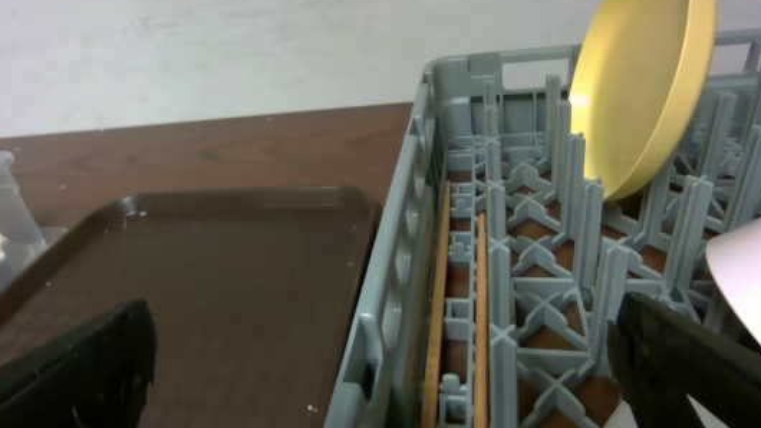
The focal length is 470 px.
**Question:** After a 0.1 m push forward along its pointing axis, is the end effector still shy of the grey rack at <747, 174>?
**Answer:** Yep

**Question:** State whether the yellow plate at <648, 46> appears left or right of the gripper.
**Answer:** right

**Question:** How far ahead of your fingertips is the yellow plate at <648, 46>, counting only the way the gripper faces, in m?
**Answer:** 0.261

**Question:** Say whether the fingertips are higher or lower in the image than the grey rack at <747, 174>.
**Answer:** Lower

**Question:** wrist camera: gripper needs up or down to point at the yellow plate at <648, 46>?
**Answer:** up

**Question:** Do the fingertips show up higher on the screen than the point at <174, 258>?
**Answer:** Nope

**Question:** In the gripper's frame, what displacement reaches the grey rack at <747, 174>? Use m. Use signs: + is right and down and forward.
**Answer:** [0.233, 0.053, 0.192]

